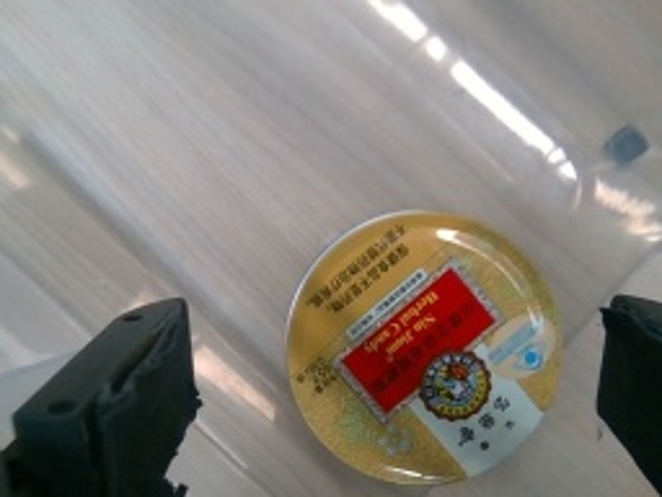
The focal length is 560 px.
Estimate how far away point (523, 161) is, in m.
0.166
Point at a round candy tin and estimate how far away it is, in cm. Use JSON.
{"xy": [425, 335], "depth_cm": 14.0}
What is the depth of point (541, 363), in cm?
14.1
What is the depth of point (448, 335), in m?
0.140
